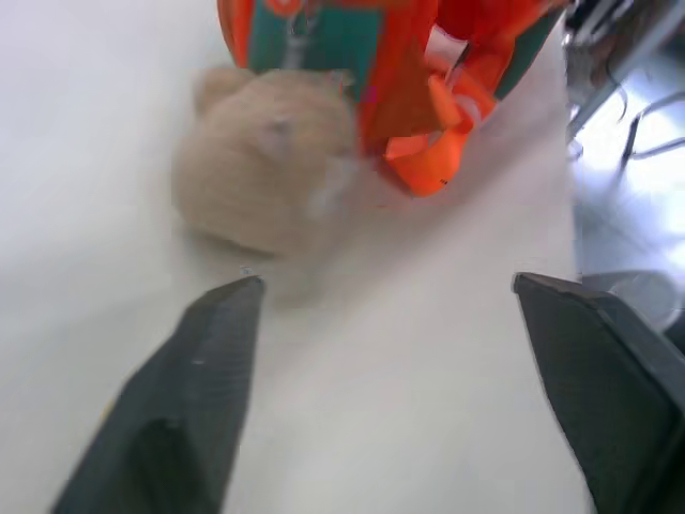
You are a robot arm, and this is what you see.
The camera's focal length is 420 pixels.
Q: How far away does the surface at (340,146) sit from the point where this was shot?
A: around 175 mm
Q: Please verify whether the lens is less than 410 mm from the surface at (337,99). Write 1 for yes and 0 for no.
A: 1
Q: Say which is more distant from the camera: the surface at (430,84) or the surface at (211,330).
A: the surface at (430,84)
